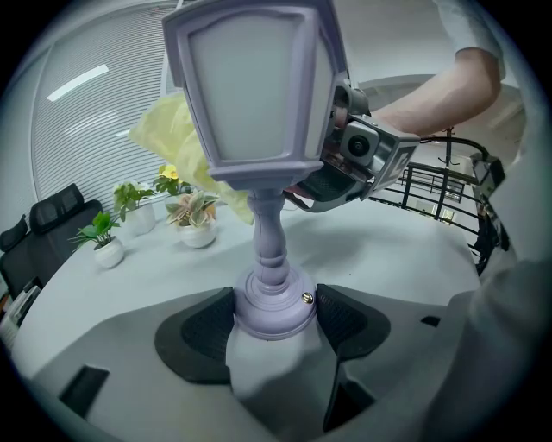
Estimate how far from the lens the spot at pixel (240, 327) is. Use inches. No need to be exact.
3 in
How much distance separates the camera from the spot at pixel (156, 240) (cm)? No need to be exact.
22 cm
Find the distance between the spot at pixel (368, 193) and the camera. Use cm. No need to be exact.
11 cm
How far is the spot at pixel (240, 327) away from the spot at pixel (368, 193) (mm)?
163 mm
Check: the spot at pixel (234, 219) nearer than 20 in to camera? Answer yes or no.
yes
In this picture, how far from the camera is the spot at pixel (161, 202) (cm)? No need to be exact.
59 cm
